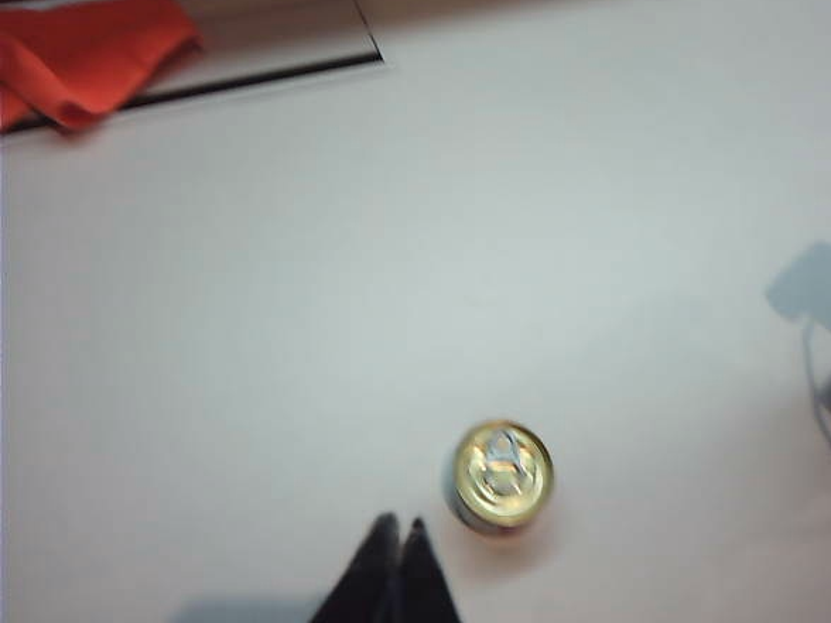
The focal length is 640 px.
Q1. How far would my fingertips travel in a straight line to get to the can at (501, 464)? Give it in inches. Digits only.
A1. 8.7

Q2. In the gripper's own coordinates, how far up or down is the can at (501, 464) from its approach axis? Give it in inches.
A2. down 5.7

